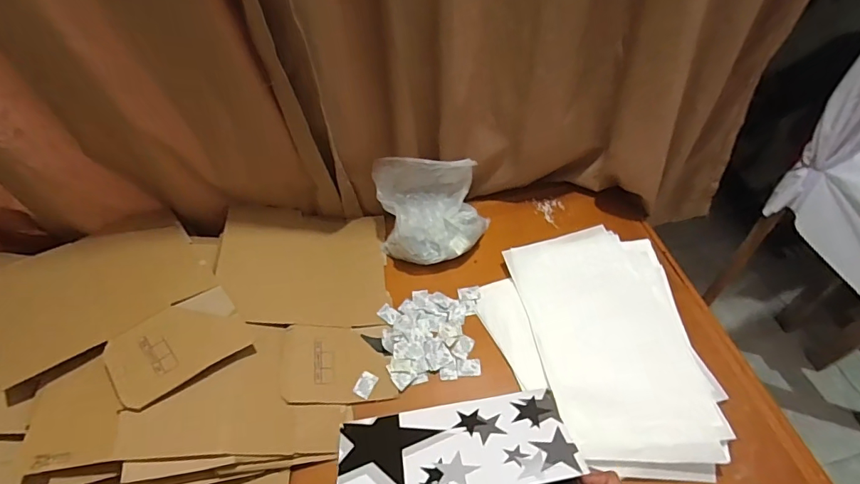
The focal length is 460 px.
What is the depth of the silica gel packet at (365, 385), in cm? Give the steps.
Edges: (372, 373), (358, 396)
Physical size ≈ 4.4 cm
Size in pixels = √((372 - 358)² + (396 - 373)²) = 27 px
Distance from the camera = focal length × physical size / size in pixels = 460 × 4.4 / 27 = 75.0 cm
